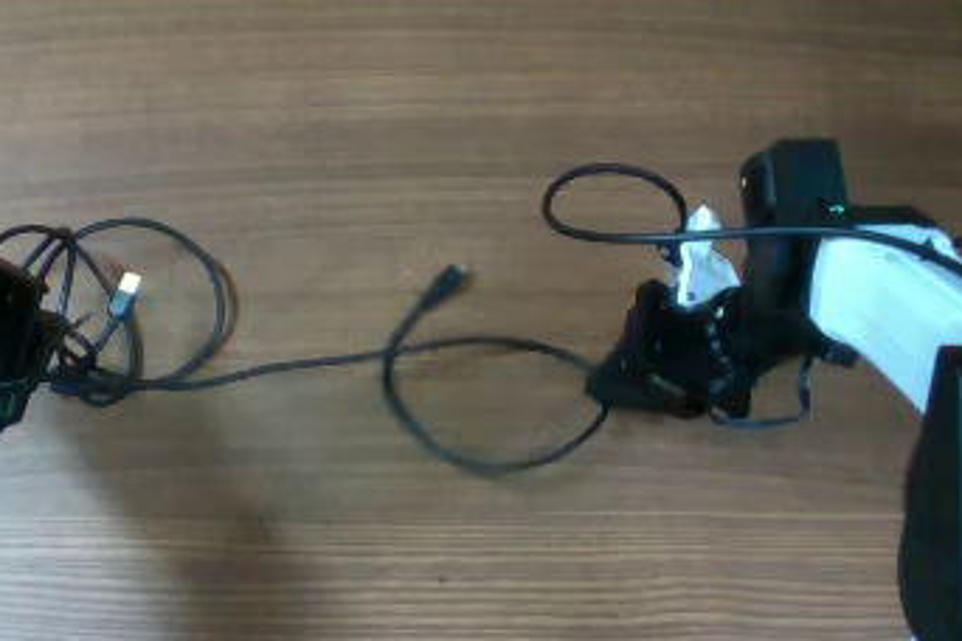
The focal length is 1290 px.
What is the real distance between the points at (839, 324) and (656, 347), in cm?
17.2
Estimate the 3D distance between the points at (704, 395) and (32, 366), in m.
0.432
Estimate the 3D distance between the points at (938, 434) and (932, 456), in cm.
1.1
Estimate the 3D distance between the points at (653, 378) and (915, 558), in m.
0.314
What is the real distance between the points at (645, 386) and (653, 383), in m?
0.007
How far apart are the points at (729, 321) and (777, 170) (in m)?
0.096
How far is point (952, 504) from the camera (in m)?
0.502
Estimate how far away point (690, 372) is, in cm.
83.7
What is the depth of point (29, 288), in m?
0.747
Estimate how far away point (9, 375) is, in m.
0.762
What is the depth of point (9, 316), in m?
0.755
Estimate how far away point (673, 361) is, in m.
0.837
